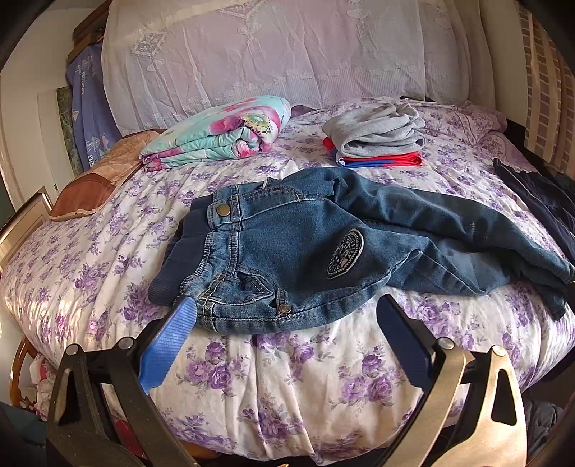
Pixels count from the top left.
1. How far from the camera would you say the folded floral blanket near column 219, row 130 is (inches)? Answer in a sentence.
The depth is 20.3 in.
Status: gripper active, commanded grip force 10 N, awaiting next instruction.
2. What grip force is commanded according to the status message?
The commanded grip force is 10 N.
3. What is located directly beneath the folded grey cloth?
Folded red and blue fabric lies directly beneath the grey cloth.
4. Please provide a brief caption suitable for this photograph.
A robotic gripper faces a pair of jeans laid out on a bed with a purple floral cover.
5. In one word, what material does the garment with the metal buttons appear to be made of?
Denim
